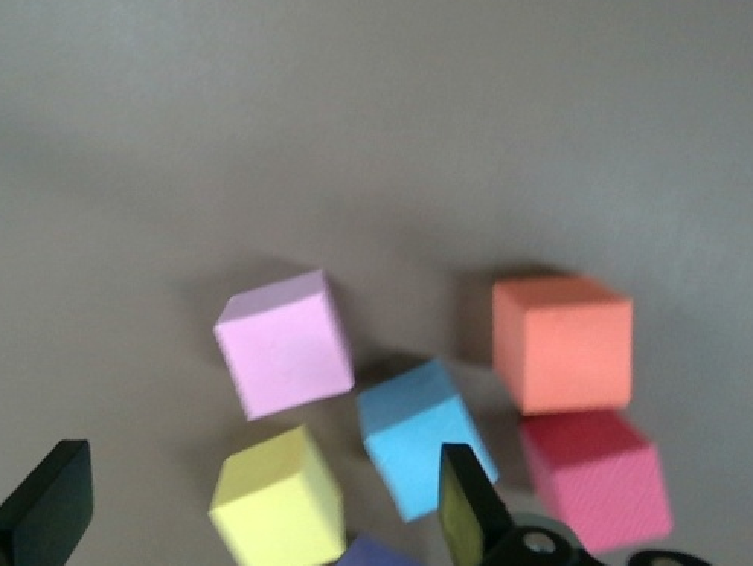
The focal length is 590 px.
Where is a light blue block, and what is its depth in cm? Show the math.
Position in the image: (413, 414)
Opposite edges: (375, 463), (469, 416)
Size in pixels = sqrt((469 - 375)**2 + (463 - 416)**2) = 105 px
Actual size ~ 6.2 cm
Distance from the camera = focal length * actual size / size in pixels = 590 * 6.2 / 105 = 34.8 cm
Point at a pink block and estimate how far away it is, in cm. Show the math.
Position in the image: (278, 330)
Opposite edges: (265, 287), (301, 402)
Size in pixels = sqrt((301 - 265)**2 + (402 - 287)**2) = 121 px
Actual size ~ 7.4 cm
Distance from the camera = focal length * actual size / size in pixels = 590 * 7.4 / 121 = 36.1 cm
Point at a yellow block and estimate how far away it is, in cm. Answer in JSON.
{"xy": [275, 511], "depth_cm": 35.6}
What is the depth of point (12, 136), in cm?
37.4
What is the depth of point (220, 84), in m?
0.36
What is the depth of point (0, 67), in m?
0.37
